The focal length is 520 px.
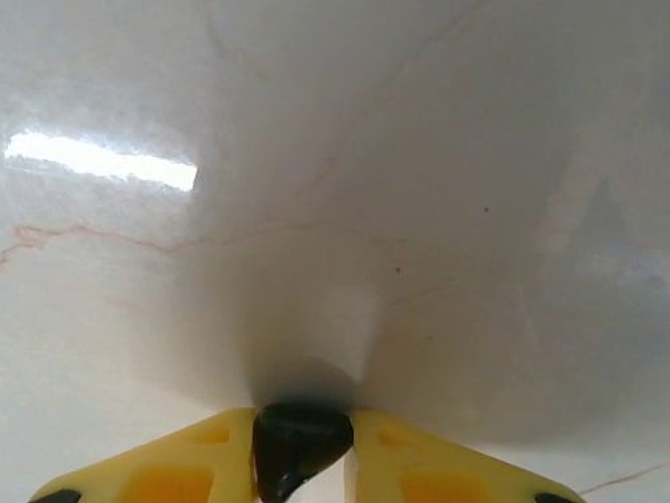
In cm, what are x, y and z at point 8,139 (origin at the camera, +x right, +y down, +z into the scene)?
(-4.2, -1.4, 6.3)

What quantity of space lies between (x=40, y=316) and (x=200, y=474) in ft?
0.13

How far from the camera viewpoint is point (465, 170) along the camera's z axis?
61 millimetres

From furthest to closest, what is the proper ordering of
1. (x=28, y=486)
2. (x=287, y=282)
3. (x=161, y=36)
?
(x=28, y=486), (x=287, y=282), (x=161, y=36)

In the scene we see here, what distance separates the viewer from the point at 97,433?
10.4 centimetres

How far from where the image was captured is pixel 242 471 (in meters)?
0.07

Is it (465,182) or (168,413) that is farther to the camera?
(168,413)

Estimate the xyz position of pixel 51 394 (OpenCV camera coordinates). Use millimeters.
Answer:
(-55, 28, 97)

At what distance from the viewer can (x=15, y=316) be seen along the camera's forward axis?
8.4 cm

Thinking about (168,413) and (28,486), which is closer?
(168,413)

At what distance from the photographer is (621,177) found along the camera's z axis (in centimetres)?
6.1

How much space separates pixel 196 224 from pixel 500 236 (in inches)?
1.55

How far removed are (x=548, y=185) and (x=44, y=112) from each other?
6.1 cm

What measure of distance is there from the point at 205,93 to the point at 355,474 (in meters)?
0.06

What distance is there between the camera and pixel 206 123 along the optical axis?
0.197 ft

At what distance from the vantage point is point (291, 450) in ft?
0.27

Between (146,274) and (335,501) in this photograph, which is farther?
(335,501)

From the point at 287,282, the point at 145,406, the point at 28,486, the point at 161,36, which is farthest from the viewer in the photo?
the point at 28,486

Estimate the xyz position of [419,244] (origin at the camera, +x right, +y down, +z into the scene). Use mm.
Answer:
(11, -1, 68)

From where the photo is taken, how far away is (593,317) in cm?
7.4

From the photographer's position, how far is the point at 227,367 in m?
0.09

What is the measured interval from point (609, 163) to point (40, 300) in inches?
3.26
